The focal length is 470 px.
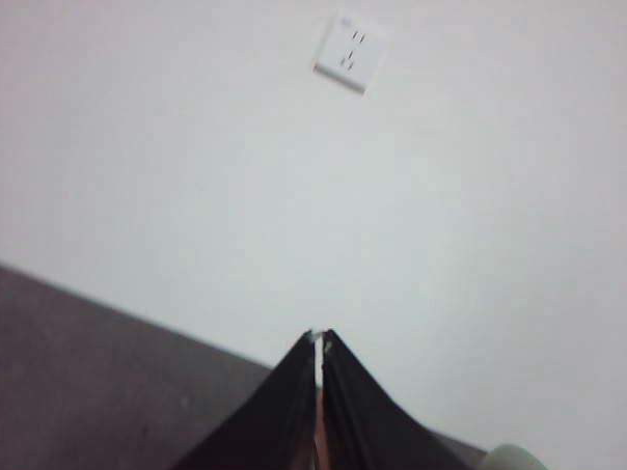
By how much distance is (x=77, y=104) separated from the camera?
0.691 m

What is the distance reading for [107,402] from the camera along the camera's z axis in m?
0.499

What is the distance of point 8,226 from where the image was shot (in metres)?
0.706

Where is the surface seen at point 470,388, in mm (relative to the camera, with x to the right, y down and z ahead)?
(271, 265, 812)

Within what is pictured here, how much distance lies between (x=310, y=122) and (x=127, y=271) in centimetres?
36.3

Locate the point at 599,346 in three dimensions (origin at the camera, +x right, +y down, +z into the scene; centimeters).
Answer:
(50.1, 19.5, 82.5)

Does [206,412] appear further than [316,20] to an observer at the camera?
No

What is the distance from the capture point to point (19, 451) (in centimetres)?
38.0

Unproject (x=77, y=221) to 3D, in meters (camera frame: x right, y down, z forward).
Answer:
(-0.353, -0.020, 0.713)

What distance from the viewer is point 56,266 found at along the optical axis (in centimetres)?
72.0

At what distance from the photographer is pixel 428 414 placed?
31.99 inches

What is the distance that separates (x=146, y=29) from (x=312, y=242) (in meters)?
0.397

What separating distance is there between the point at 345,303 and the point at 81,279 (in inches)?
16.12

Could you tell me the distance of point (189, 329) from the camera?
2.463ft

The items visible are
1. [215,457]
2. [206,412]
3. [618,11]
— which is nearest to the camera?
[215,457]

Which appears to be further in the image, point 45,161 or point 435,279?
point 435,279

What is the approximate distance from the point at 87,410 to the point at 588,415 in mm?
816

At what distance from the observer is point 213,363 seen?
2.322 ft

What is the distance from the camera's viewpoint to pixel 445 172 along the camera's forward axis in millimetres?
757

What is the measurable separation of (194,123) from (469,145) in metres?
0.432

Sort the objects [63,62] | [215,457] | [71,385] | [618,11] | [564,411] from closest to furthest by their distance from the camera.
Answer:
[215,457] < [71,385] < [63,62] < [618,11] < [564,411]

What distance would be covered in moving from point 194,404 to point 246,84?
0.454 metres

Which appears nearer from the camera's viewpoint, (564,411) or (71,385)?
(71,385)
